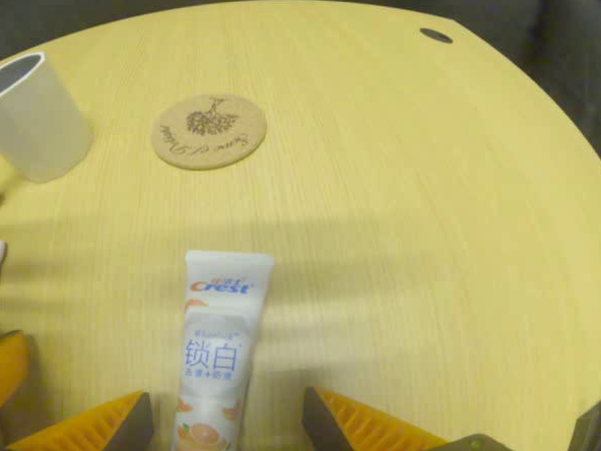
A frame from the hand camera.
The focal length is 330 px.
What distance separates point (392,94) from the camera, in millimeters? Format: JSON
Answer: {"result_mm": 298}
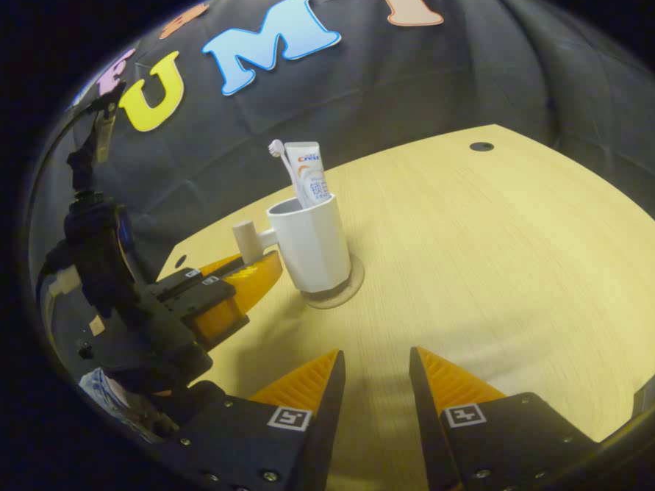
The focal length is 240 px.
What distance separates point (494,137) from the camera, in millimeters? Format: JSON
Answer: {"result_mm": 429}
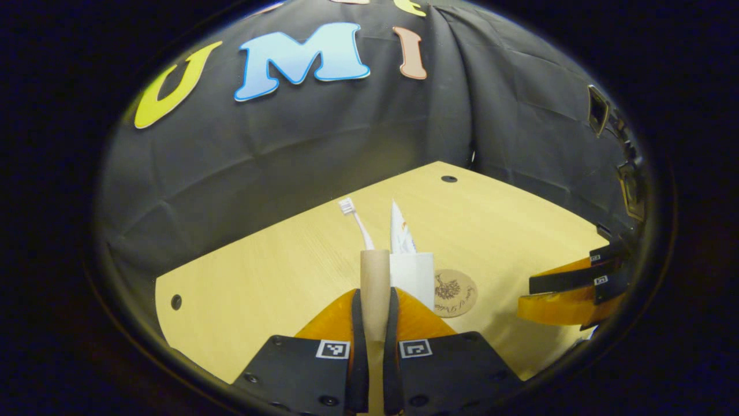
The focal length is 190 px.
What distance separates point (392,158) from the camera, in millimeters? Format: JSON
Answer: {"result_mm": 747}
